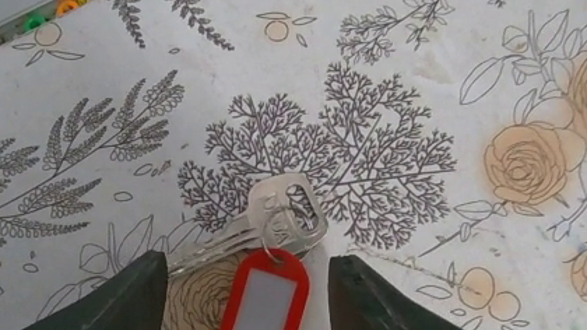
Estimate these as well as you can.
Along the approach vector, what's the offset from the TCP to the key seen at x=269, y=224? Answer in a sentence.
Only counting the approach direction, the key seen at x=269, y=224 is forward of the fingertip plane by 1.8 centimetres.
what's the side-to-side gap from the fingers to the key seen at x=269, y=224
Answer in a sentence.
The left/right gap between the gripper fingers and the key seen at x=269, y=224 measures 0.7 centimetres right.
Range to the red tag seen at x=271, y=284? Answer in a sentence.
The red tag appears at a camera distance of 15.9 centimetres.
